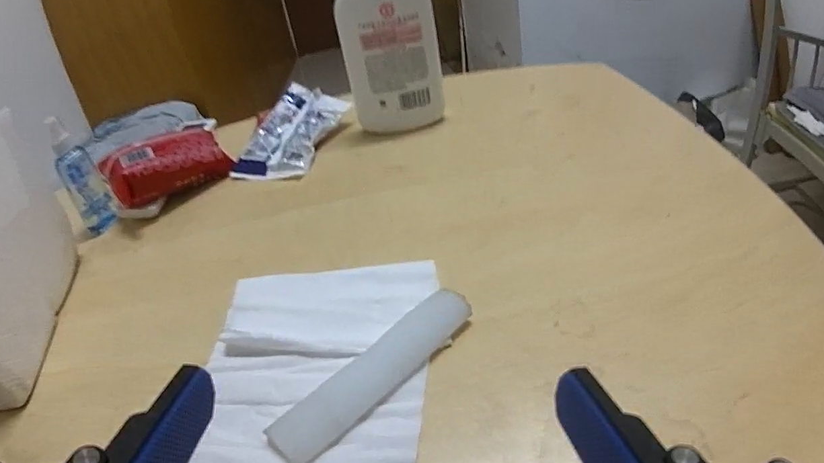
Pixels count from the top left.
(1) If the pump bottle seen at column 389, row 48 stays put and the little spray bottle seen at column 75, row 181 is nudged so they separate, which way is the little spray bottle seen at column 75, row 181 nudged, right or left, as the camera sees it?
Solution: left
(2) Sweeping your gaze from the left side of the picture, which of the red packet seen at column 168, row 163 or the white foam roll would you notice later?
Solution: the white foam roll
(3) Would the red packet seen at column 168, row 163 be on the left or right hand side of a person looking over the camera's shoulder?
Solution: left
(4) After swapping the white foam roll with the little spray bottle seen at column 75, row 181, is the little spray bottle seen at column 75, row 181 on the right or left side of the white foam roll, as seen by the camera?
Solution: right
